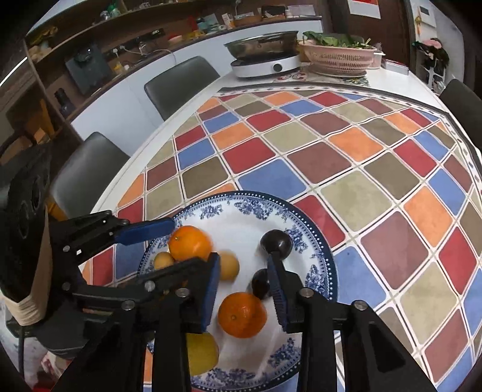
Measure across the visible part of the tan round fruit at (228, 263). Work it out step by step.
Actual size ≈ 2.9 cm
Edges: (227, 250), (230, 280)
Size in the image = sqrt((230 - 227)^2 + (280 - 250)^2) = 30 px
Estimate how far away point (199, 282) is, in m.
0.09
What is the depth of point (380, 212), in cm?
16.6
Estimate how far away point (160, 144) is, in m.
0.40
